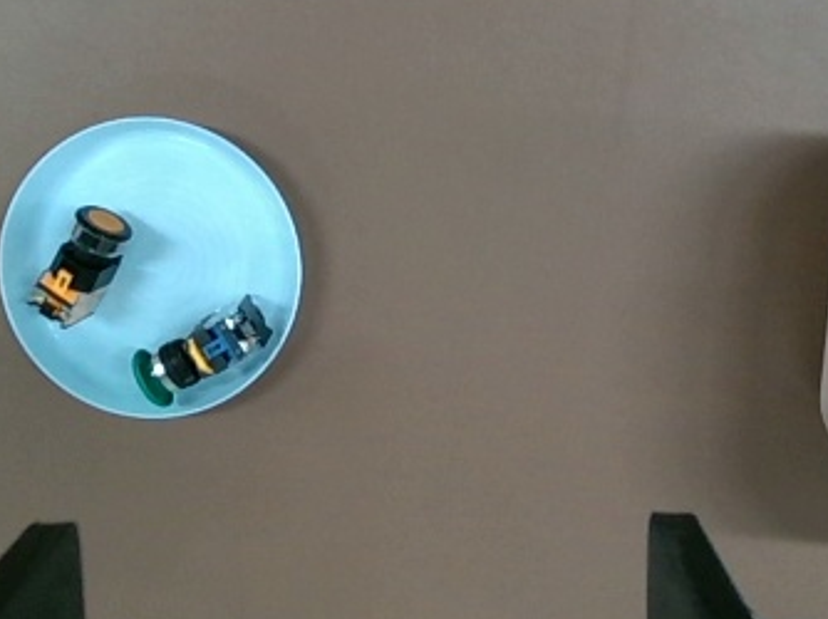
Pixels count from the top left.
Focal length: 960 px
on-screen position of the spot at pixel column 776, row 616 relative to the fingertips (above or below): Below.
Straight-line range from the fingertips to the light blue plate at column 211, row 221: 450 mm.
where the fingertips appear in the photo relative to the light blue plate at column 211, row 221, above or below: Below.
